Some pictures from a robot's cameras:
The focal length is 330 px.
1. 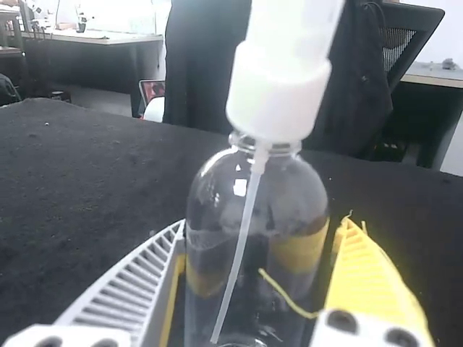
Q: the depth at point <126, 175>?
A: 29.5 cm
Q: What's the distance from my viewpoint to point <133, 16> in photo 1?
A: 209.3 cm
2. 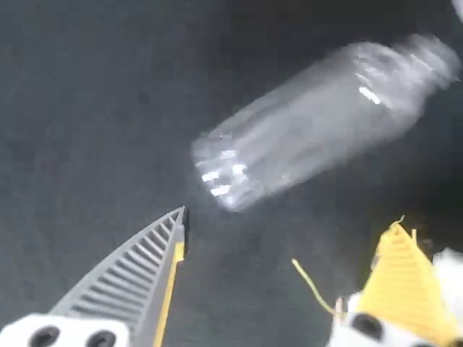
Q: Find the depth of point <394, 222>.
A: 18.9 cm
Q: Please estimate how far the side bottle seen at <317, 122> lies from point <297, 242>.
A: 7.4 cm
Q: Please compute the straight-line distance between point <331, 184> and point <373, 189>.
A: 2.2 cm
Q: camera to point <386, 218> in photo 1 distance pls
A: 27.3 cm
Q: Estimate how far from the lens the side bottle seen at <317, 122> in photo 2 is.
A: 17.5 cm
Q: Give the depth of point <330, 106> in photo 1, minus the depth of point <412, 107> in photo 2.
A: 34.8 cm
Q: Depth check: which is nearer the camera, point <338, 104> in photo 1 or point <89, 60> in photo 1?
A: point <338, 104> in photo 1
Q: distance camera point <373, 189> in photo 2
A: 18.4 cm
